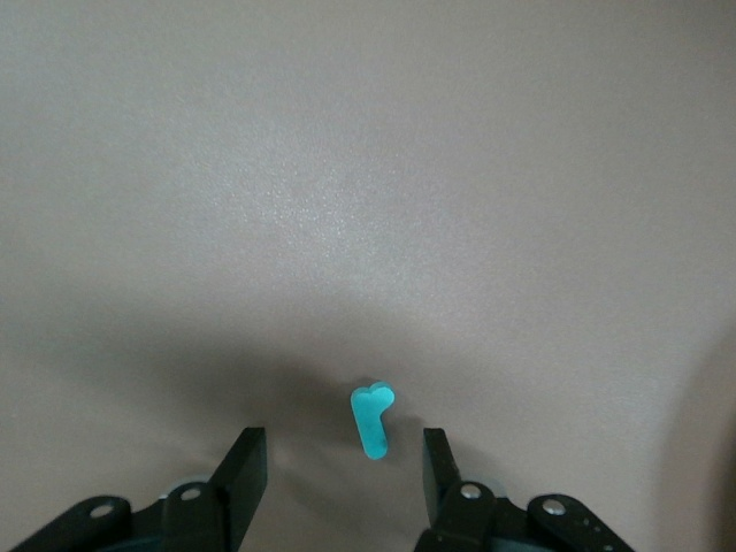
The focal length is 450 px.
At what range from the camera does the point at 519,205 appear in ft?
0.584

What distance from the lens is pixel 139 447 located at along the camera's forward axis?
16.2cm

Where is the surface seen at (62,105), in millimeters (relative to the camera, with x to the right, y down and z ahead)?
(-113, -64, 161)

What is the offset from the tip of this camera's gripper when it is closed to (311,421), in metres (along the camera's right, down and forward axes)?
(-0.013, -0.009, 0.004)

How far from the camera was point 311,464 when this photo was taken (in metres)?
0.168

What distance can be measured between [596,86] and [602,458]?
0.500 ft

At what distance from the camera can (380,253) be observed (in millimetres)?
172

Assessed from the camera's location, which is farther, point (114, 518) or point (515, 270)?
point (515, 270)

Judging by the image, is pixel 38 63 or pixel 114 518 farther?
pixel 38 63

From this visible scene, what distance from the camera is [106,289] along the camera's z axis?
0.530 ft

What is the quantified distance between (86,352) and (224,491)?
0.082 meters

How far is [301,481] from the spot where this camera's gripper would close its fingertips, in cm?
2.1

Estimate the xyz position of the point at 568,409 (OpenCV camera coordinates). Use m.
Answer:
(0.080, 0.052, 0.179)

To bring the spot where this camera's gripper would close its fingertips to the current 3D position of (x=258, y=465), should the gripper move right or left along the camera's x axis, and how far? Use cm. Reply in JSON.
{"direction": "left", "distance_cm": 2.8}

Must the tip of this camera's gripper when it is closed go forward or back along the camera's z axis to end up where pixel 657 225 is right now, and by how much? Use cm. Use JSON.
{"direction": "forward", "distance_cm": 2.0}

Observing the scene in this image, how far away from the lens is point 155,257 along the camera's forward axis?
163 mm

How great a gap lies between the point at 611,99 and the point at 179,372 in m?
0.203

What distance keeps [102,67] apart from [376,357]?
14.8cm

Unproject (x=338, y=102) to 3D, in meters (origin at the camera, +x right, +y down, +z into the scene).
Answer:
(-0.013, -0.069, 0.171)

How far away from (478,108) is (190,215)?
0.391ft

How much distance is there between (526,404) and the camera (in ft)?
0.581

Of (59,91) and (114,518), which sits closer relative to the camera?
(114,518)

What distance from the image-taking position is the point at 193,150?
0.165 m

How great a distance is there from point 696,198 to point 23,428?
0.277 meters

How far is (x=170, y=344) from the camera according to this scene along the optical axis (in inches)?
6.44
